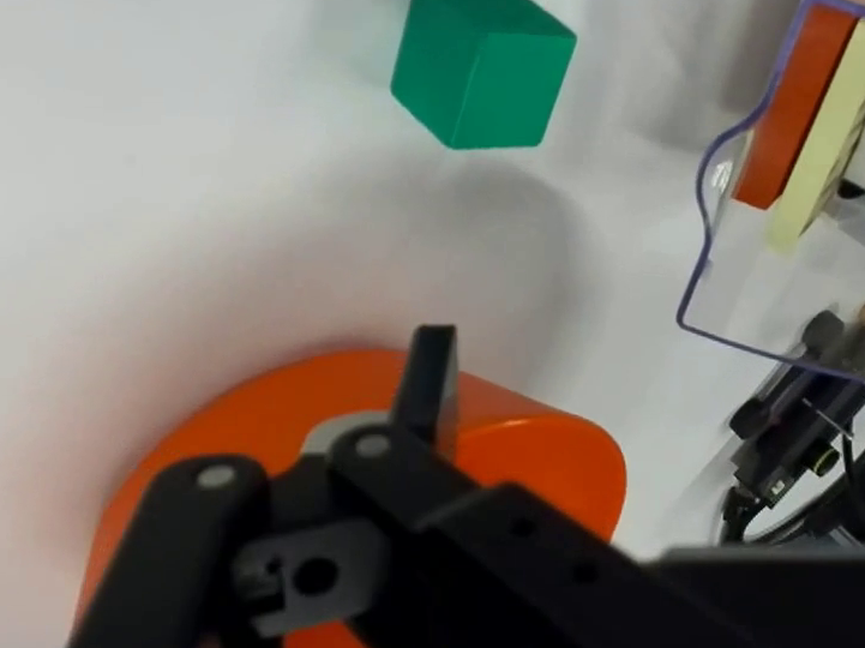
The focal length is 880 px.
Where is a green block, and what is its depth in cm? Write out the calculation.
Location: (490, 70)
Edges: (397, 47), (560, 87)
Size in the image = sqrt((560 - 397)^2 + (87 - 47)^2) = 168 px
Actual size: about 4.0 cm
Depth = focal length * actual size / size in the image = 880 * 4.0 / 168 = 21.0 cm
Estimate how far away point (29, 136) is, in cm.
17.6
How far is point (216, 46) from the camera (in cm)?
18.7
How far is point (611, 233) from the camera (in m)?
0.316
